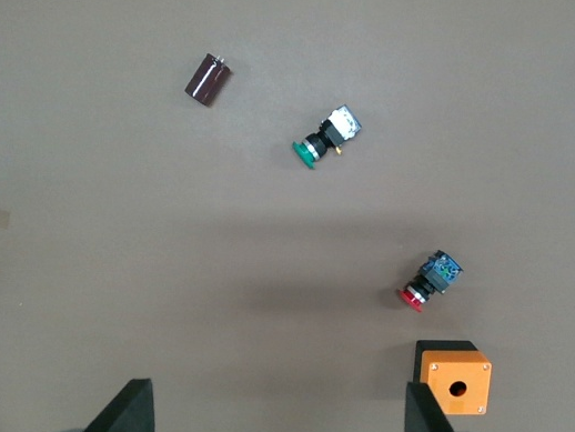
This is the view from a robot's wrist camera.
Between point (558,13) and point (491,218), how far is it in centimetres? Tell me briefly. Roughly 25.0cm in a straight line.
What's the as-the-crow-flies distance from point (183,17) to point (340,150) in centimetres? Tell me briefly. Just about 23.7cm.
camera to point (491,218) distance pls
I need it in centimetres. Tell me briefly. About 53.2cm.
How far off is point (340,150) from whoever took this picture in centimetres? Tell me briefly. About 51.8cm from the camera.
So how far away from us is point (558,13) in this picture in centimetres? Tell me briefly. 49.3cm or so.
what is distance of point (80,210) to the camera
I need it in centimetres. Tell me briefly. Close to 55.0cm.
